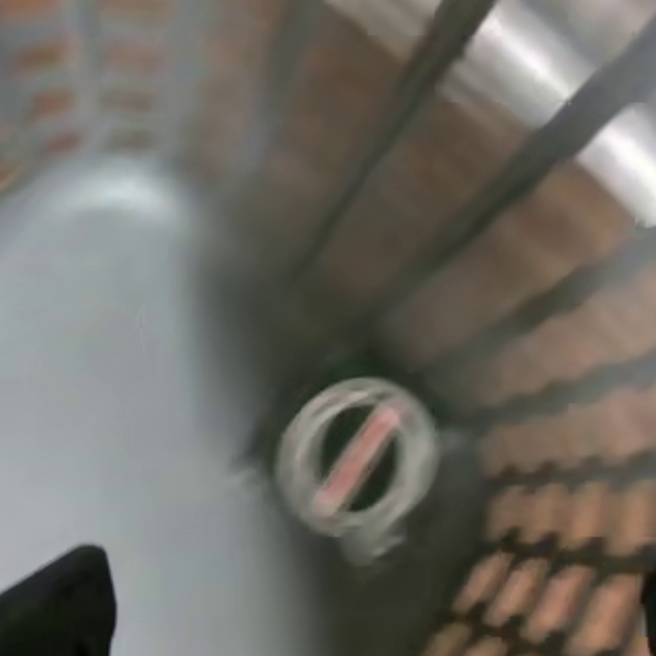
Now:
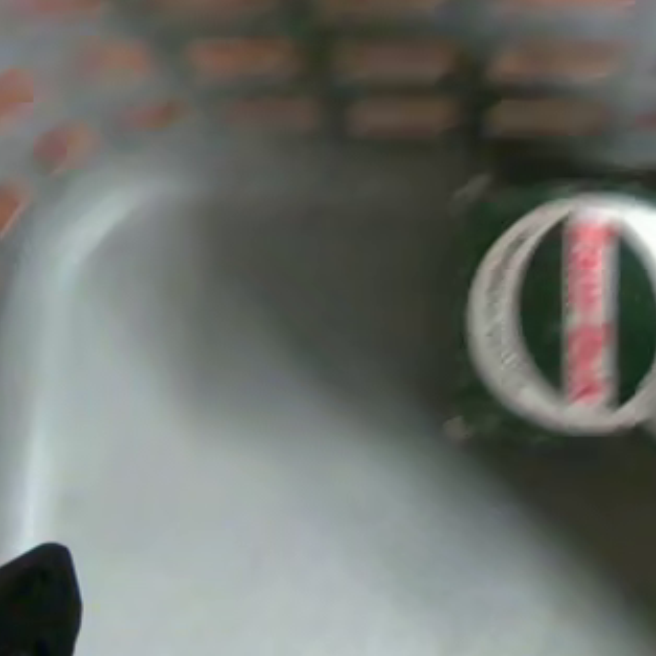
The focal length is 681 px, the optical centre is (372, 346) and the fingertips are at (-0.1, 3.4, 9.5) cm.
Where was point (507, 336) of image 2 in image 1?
[308, 443]
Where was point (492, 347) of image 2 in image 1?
[297, 443]
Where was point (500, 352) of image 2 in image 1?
[299, 449]
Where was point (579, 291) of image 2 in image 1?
[359, 445]
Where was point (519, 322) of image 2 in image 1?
[320, 440]
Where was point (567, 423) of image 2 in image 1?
[303, 514]
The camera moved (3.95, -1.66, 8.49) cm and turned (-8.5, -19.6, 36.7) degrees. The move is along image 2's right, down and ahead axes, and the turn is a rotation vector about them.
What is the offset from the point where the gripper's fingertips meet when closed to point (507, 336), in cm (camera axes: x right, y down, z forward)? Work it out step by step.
Same point in image 1: (308, 443)
Lens distortion: small
Without the rotation = (308, 443) rotated by (8.5, 19.6, -36.7) degrees = (570, 294)
Disparity in x = 570 − 507 = 63 px
Pixels from centre = 570 − 372 = 198 px
Depth = (focal length × move right − pixels from centre × move ahead) ÷ disparity = (681 × 3.95 − 198 × 8.49) ÷ 63 = (2689.95 − 1681.02) ÷ 63 = 1008.93 ÷ 63 = 16.0 cm
Right of the camera = (x − centre x) × depth ÷ focal length = (507 − 372) × 16.0 ÷ 681 = 3.2 cm
Down from the camera = (y − centre y) × depth ÷ focal length = (336 − 346) × 16.0 ÷ 681 = -0.2 cm
Offset = (right, down, depth) − fingertips = (3.2, -0.2, 16.0) − (-0.1, 3.4, 9.5) = (3.3, -3.6, 6.5) cm
Between the fingers? no
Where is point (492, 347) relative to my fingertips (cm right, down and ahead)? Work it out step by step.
Same point in image 1: (297, 443)
Lens distortion: small
Without the rotation = (297, 443) rotated by (8.5, 19.6, -36.7) degrees = (560, 301)
Disparity in x = 560 − 492 = 68 px
Pixels from centre = 560 − 372 = 188 px
Depth = (focal length × move right − pixels from centre × move ahead) ÷ disparity = (681 × 3.95 − 188 × 8.49) ÷ 68 = (2689.95 − 1596.12) ÷ 68 = 1093.83 ÷ 68 = 16.1 cm
Right of the camera = (x − centre x) × depth ÷ focal length = (492 − 372) × 16.1 ÷ 681 = 2.8 cm
Down from the camera = (y − centre y) × depth ÷ focal length = (347 − 346) × 16.1 ÷ 681 = 0.0 cm
Offset = (right, down, depth) − fingertips = (2.8, 0.0, 16.1) − (-0.1, 3.4, 9.5) = (2.9, -3.4, 6.6) cm
Between the fingers? no
